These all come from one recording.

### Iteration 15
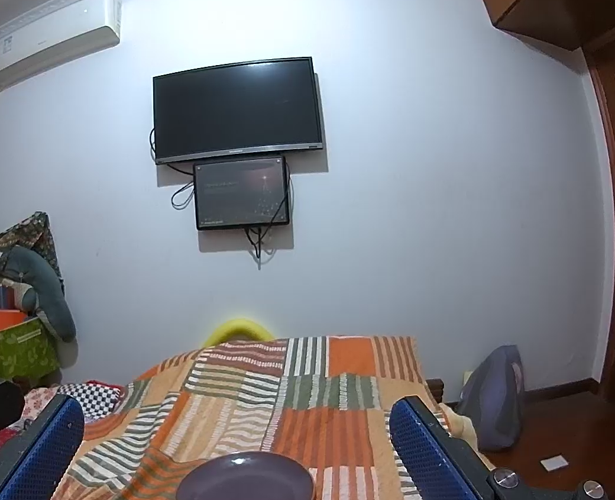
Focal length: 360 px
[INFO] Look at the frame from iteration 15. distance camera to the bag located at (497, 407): 1.3 meters
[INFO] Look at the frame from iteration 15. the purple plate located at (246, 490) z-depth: 0.4 meters

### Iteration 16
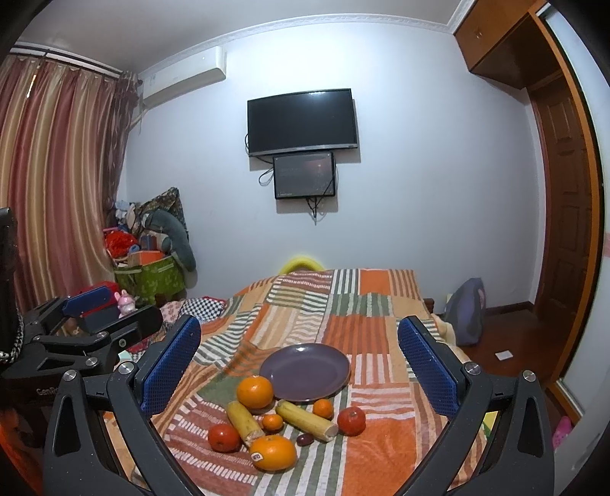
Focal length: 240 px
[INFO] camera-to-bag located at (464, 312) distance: 1.2 meters
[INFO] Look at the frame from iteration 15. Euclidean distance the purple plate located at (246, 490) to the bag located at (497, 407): 1.3 meters

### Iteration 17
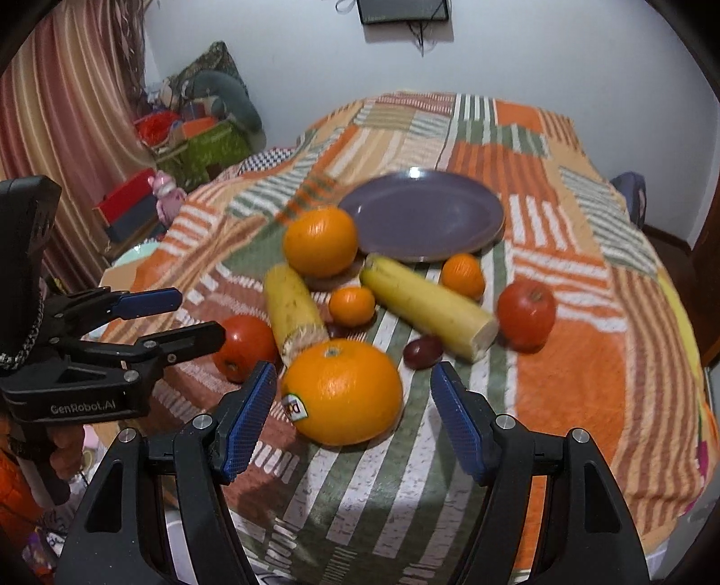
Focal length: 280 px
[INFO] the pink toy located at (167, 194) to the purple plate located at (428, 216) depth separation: 0.5 meters

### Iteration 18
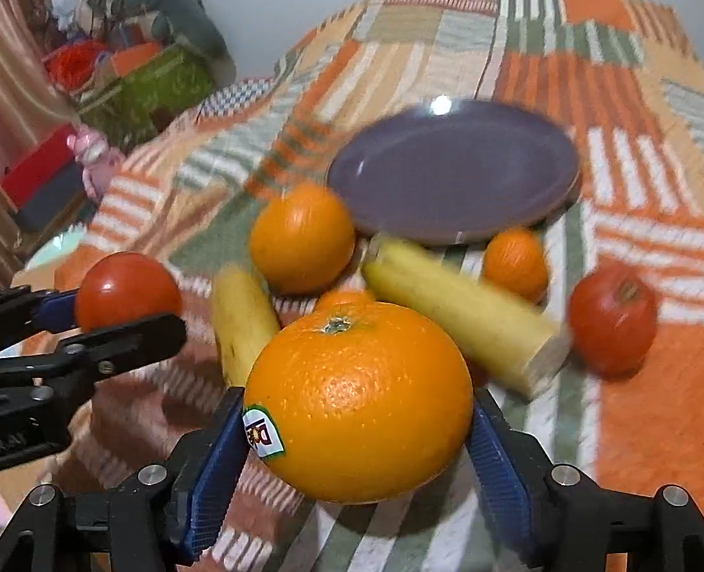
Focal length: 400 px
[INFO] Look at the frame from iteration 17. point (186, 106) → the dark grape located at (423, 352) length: 1.8 meters
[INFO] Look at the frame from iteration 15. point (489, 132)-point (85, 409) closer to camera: Point (85, 409)
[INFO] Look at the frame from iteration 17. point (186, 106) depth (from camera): 1.1 meters
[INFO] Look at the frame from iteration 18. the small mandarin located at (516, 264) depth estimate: 0.2 meters
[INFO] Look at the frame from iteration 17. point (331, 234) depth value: 0.2 meters
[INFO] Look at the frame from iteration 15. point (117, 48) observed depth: 1.5 meters
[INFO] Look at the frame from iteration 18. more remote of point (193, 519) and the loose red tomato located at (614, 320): The loose red tomato located at (614, 320)
